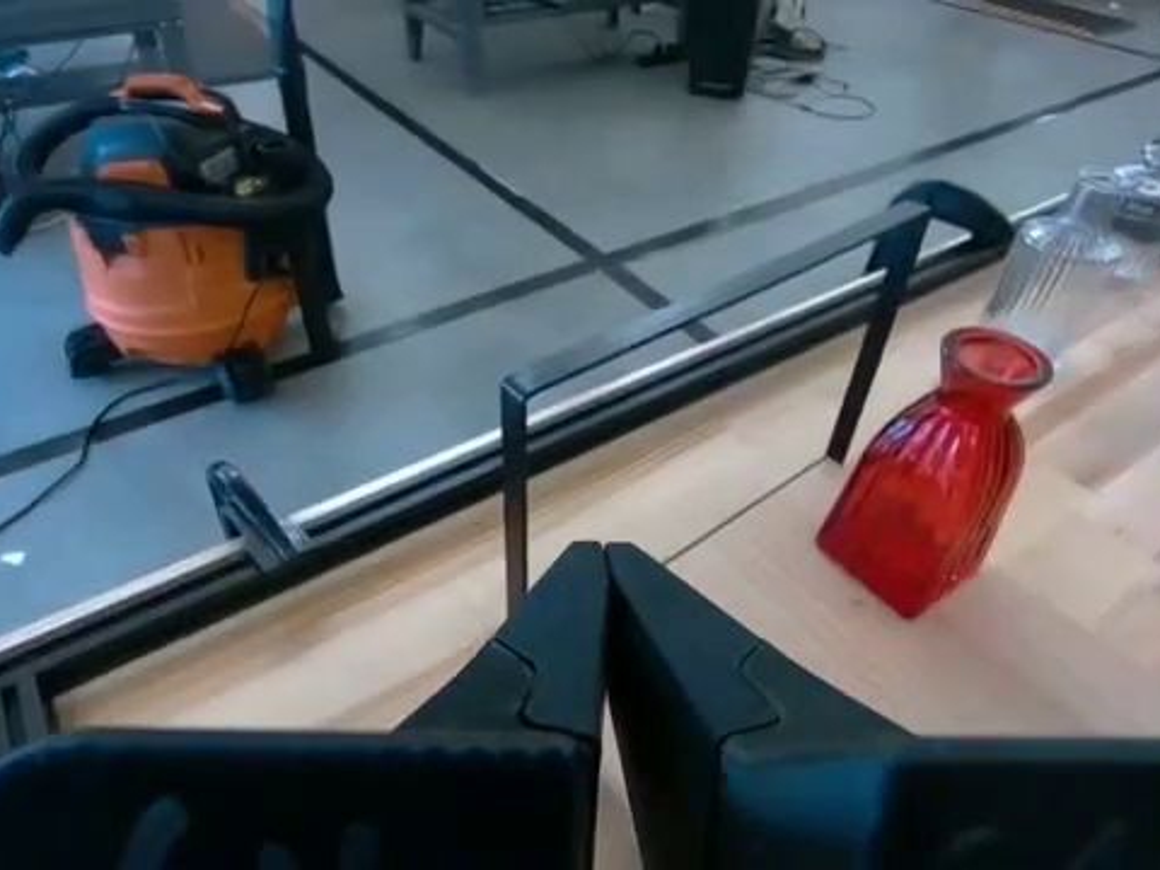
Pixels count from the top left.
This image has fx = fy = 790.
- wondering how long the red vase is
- About 115mm.
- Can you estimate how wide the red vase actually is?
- About 53mm.
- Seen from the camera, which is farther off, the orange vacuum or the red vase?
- The orange vacuum.
